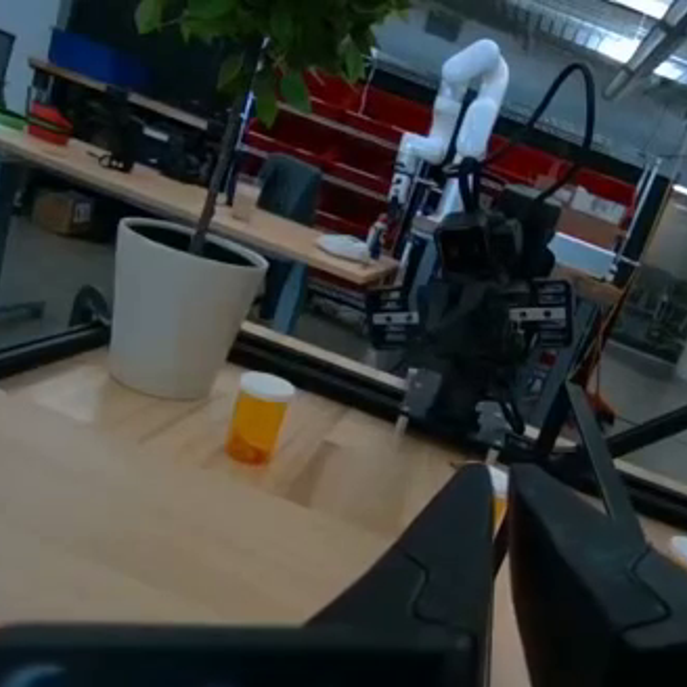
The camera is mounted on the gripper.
Could you tell me the width of the plant pot (cm)? Leave out the unit. 10.9
Camera distance of the plant pot (cm)? Leave out the unit. 58.0
I need the actual distance from the plant pot at (183, 292) to the white cap at (271, 388), not the on-screen one. I need it in cm. Leave out the unit. 11.9
